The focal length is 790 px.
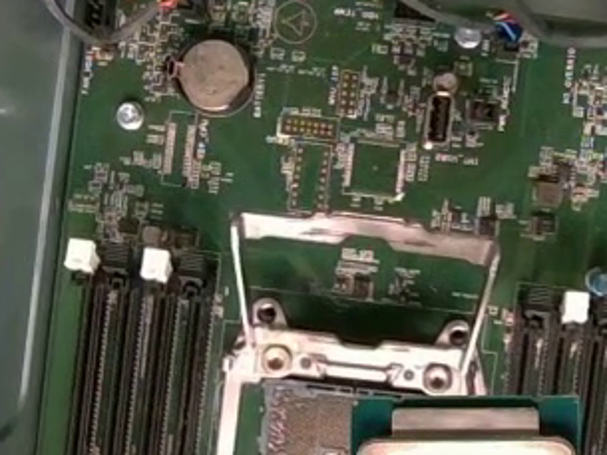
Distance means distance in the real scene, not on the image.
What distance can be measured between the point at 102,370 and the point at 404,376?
3.45 inches

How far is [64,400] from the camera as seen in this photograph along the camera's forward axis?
241 millimetres

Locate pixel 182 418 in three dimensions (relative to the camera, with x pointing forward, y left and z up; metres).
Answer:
(0.234, 0.034, -0.055)

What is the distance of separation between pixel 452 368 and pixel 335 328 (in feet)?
0.12

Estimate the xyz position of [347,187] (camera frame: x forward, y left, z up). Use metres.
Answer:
(0.230, -0.013, 0.012)

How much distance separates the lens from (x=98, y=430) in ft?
0.79

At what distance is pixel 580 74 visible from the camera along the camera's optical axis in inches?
8.68

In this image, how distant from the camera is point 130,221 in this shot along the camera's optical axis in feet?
0.78

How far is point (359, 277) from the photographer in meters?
0.23

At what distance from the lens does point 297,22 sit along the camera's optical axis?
0.23 metres

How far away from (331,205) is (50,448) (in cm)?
10.8

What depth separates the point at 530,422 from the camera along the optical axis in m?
0.15

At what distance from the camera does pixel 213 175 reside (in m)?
0.23

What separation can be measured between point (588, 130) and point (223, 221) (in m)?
0.11

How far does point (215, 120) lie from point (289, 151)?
2.3 cm

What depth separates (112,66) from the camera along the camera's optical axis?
0.24 metres

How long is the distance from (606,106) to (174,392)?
0.15 meters

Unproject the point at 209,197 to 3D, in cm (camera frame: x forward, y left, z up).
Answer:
(23.5, 2.7, 0.9)
